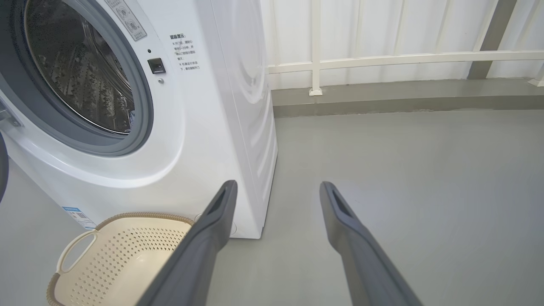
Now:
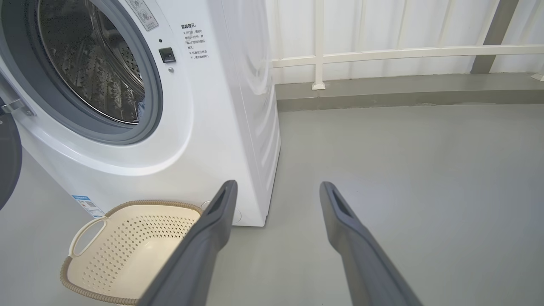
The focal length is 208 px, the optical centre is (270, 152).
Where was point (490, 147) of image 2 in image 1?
[489, 154]
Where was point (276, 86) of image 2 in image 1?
[272, 91]
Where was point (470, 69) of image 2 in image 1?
[467, 74]
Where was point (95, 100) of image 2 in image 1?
[86, 108]
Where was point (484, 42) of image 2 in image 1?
[481, 48]
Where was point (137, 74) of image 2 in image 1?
[131, 81]
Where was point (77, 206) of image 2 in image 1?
[67, 218]
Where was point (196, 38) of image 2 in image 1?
[185, 48]
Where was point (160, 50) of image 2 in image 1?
[149, 60]
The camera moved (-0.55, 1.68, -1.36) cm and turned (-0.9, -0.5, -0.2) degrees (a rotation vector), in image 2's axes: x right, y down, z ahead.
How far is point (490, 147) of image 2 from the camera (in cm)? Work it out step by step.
Same point in image 1: (489, 154)
Lens distortion: too large to triangulate
Estimated depth: about 66.9 cm
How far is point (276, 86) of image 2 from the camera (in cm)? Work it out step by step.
Same point in image 1: (272, 91)
Lens distortion: small
Without the rotation = (272, 91) rotated by (0.9, 0.5, 0.2) degrees = (274, 87)
Shift in x = 274 - 276 = -2 px, too small to triangulate
Estimated depth: about 112.6 cm
